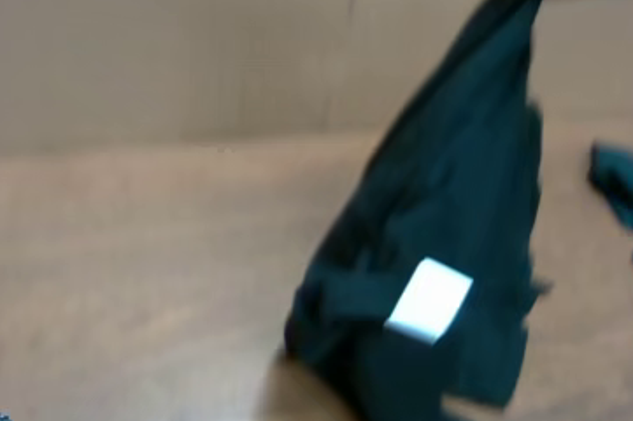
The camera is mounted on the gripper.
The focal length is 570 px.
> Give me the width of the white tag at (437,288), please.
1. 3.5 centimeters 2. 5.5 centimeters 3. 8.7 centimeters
1.
